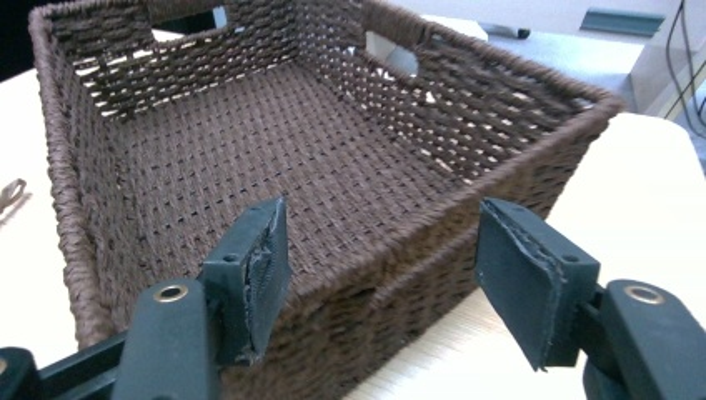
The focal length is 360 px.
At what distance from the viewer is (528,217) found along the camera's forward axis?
0.086 m

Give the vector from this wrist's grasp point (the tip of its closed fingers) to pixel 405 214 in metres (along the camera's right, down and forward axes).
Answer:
(0.033, 0.005, 0.176)

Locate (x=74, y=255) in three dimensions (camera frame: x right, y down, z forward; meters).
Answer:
(-0.093, 0.019, 0.120)

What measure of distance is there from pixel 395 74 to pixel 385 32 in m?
0.037

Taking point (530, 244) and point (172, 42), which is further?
point (172, 42)

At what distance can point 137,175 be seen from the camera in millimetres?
325

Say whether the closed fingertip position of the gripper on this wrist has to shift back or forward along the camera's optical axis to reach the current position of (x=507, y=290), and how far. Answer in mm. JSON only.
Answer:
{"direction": "back", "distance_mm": 27}

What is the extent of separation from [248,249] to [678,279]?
31.2 cm

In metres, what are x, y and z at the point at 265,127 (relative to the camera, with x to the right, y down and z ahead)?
(-0.090, -0.075, 0.376)

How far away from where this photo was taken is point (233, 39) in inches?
16.22

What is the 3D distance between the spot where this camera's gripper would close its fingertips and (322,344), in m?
0.072

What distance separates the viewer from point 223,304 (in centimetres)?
7.0

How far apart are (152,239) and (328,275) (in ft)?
0.715

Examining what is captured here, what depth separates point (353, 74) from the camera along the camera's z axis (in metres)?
0.380

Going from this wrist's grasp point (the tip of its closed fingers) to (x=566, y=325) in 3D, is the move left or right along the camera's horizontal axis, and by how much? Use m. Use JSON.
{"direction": "right", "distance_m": 0.033}

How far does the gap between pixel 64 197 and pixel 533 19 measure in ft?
4.998

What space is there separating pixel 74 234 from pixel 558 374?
257 mm

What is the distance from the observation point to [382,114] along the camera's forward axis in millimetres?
364

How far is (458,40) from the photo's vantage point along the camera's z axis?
26.4 centimetres

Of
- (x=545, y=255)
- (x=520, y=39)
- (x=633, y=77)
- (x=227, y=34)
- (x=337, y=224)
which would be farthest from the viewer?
(x=520, y=39)

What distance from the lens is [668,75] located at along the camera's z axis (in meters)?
1.287

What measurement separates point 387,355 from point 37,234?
0.294 metres

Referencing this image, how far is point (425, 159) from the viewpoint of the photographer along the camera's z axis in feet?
1.082

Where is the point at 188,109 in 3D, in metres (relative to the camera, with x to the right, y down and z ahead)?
(-0.181, -0.100, 0.399)

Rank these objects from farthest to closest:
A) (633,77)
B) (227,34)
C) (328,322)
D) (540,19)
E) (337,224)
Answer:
1. (633,77)
2. (540,19)
3. (227,34)
4. (337,224)
5. (328,322)

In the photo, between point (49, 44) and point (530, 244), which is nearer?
point (530, 244)

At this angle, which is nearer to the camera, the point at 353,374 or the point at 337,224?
the point at 353,374
